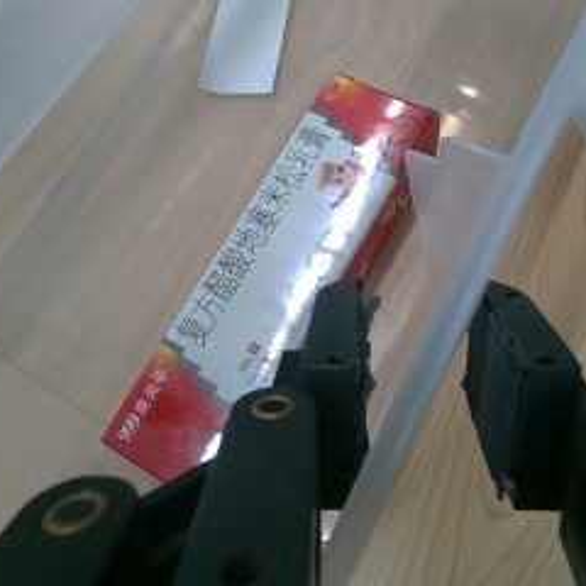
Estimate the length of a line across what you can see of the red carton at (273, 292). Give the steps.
Physical size ≈ 13.6 cm
Edge pixels: (157, 478), (396, 97)
Size in the image = √((396 − 157)² + (478 − 97)²) = 450 px
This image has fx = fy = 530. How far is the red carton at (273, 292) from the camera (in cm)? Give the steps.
Distance from the camera = focal length × physical size ÷ size in the image = 530 × 13.6 ÷ 450 = 16.0 cm
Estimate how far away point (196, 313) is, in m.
0.161
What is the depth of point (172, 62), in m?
0.228
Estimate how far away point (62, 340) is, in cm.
19.5
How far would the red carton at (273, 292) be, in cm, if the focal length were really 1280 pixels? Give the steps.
Distance from the camera = focal length × physical size ÷ size in the image = 1280 × 13.6 ÷ 450 = 38.7 cm
